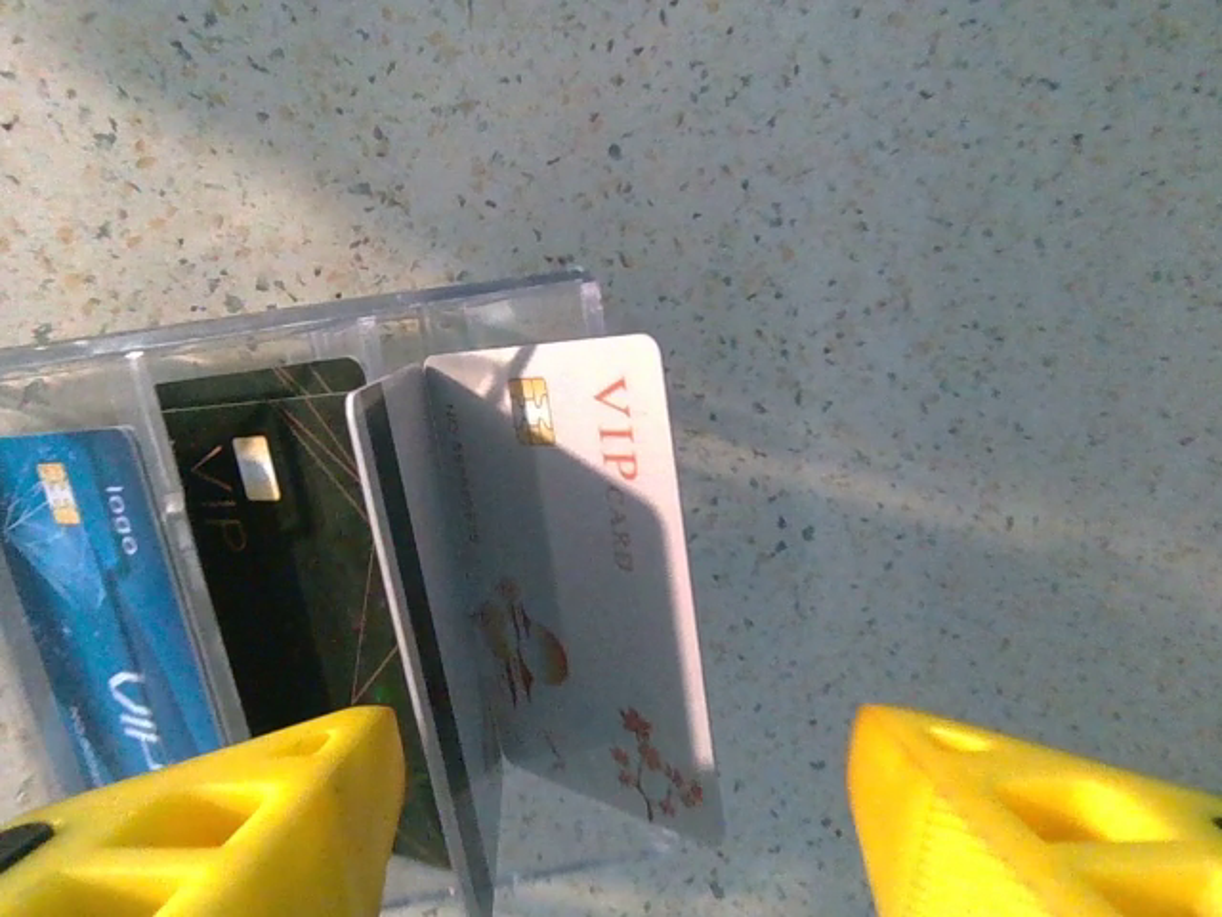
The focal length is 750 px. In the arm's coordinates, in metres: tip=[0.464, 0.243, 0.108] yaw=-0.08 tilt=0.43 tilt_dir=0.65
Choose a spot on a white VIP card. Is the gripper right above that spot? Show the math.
White VIP card: at (554, 430)
Spot straight below the gripper: (550, 629)
Error right in the image ≈ 0.001 m
Error up in the image ≈ 0.036 m
Image right, in the arm's axes = (cos(yaw), sin(yaw)) = (cos(-0.08), sin(-0.08)) = (0.997, -0.080)
Image up, in the arm's axes = (-sin(yaw), cos(yaw)) = (0.080, 0.997)
Move = error right × image right + error up × image up = 0.001 × (0.997, -0.080) + 0.036 × (0.080, 0.997) = (0.004, 0.036) m
New position = tip + move = (0.464, 0.243) + (0.004, 0.036) = (0.468, 0.279) m
Distance to move = √(0.004² + 0.036²) = 0.036 m
Lined up (within 0.02 m)? 0.036 ≥ 0.02, so no
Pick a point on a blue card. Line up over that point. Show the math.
Blue card: at (83, 535)
Spot straight below the gripper: (550, 629)
Error right in the image ≈ -0.074 m
Error up in the image ≈ 0.019 m
Image right, in the arm's axes = (cos(yaw), sin(yaw)) = (cos(-0.08), sin(-0.08)) = (0.997, -0.080)
Image up, in the arm's axes = (-sin(yaw), cos(yaw)) = (0.080, 0.997)
Move = error right × image right + error up × image up = -0.074 × (0.997, -0.080) + 0.019 × (0.080, 0.997) = (-0.072, 0.025) m
New position = tip + move = (0.464, 0.243) + (-0.072, 0.025) = (0.392, 0.268) m
Distance to move = √((-0.072)² + 0.025²) = 0.076 m
Lined up already (within 0.02 m)? 0.076 ≥ 0.02, so no
